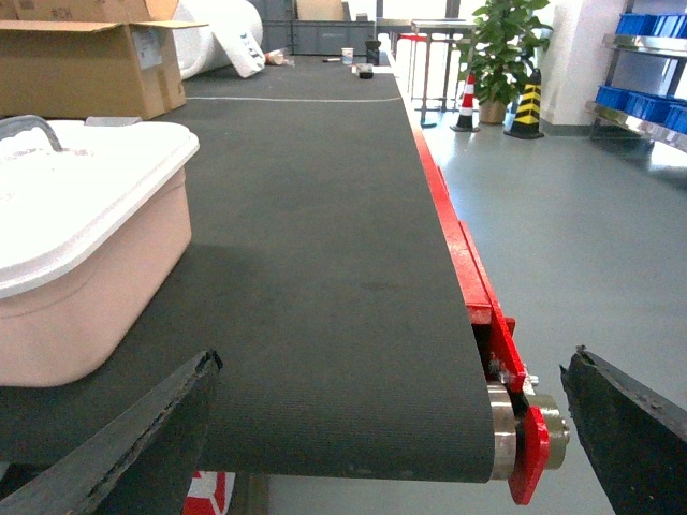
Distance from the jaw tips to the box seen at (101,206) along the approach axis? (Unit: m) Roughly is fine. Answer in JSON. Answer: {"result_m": 0.23}
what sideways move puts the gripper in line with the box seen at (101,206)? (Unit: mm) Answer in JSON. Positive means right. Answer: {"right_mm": -208}
